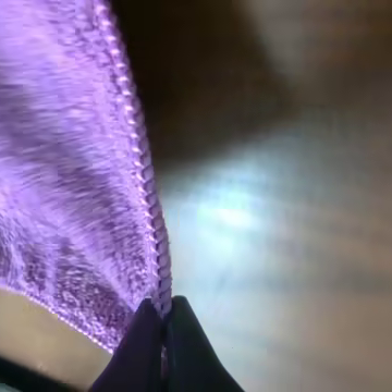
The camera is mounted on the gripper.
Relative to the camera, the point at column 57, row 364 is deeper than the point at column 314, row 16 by 184 millimeters.
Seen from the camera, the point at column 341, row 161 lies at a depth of 104 millimeters.
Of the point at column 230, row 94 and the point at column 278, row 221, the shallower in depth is the point at column 230, row 94.
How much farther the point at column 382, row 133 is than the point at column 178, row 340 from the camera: 28 millimeters.
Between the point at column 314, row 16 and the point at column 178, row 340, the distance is 77 millimeters.
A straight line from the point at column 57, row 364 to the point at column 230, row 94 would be 262 millimeters long.
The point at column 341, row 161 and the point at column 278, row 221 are 29 millimeters apart.
